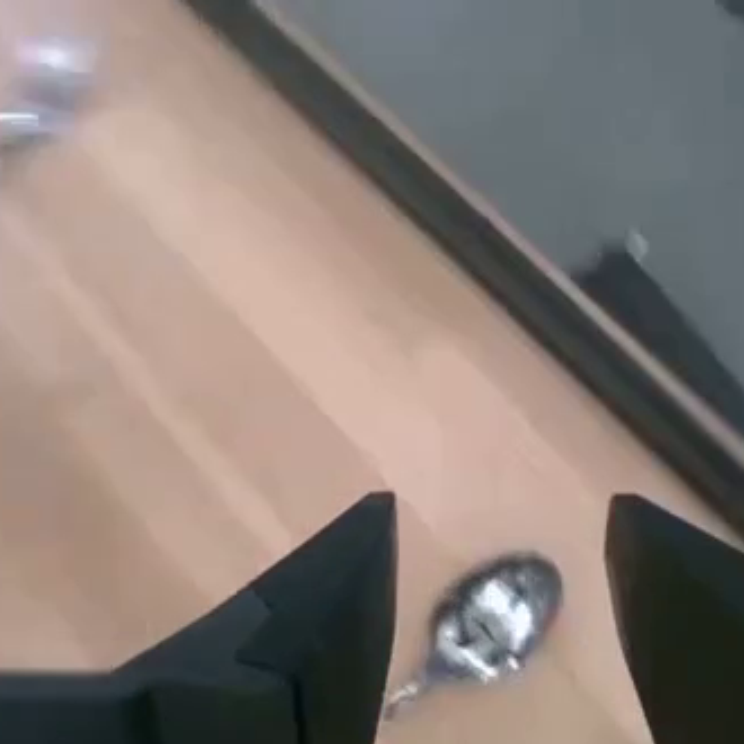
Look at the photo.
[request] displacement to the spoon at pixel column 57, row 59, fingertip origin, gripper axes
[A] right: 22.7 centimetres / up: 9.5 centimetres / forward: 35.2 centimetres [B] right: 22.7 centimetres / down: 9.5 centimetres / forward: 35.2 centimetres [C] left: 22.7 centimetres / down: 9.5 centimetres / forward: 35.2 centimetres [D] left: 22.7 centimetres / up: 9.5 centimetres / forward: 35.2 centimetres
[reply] D
